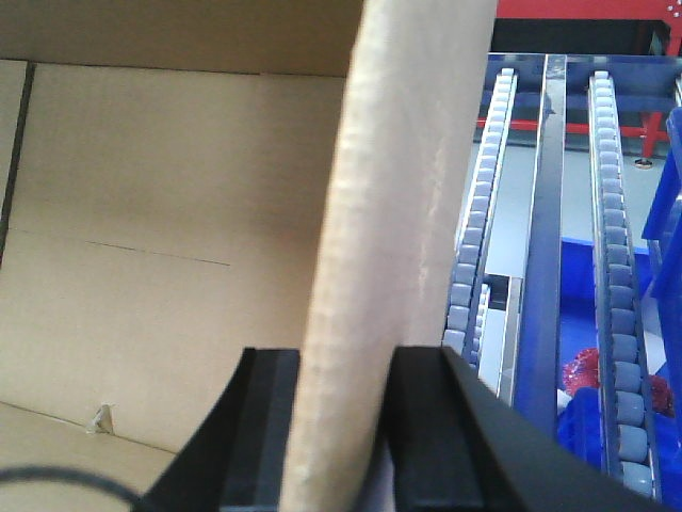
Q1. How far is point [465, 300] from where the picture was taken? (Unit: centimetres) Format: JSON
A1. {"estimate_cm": 62.7}

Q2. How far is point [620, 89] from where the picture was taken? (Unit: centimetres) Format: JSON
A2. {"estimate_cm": 102.6}

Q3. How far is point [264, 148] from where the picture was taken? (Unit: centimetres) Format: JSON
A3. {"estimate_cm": 34.6}

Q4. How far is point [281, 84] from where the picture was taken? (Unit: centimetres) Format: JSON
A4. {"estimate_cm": 33.9}

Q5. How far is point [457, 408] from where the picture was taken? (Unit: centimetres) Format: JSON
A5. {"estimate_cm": 9.1}

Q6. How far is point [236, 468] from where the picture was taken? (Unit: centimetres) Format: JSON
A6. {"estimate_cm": 7.5}

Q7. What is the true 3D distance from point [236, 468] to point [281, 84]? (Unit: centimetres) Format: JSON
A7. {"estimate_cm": 29.5}

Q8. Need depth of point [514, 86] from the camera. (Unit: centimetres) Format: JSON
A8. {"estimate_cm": 101.9}

